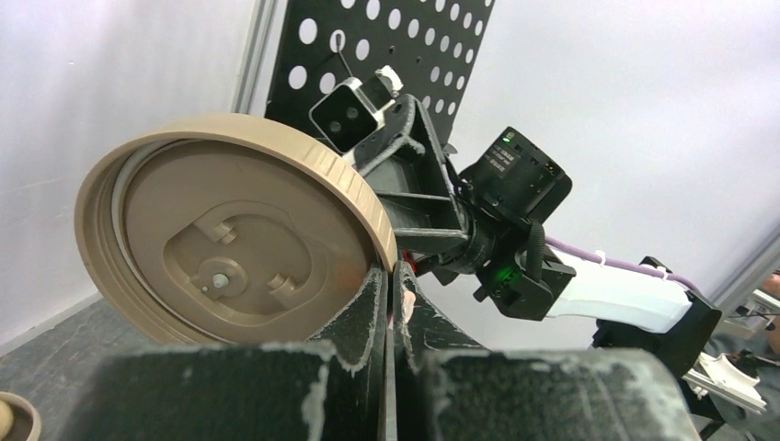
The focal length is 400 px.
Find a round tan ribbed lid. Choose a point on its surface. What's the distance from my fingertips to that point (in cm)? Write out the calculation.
Where the fingertips would meet: at (391, 271), depth: about 14.9 cm
Round tan ribbed lid: at (234, 230), depth: about 14.9 cm
Ahead = object depth - fingertip depth = 14.9 - 14.9 = 0.0 cm
Right of the fingertips: about -5.9 cm
Down from the fingertips: about -1.5 cm
Total distance = sqrt(ahead^2 + right^2 + down^2) = sqrt(0.0^2 + (-5.9)^2 + (-1.5)^2) = 6.1 cm
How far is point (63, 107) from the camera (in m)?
0.494
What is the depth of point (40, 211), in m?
0.530
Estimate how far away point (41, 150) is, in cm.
49.4
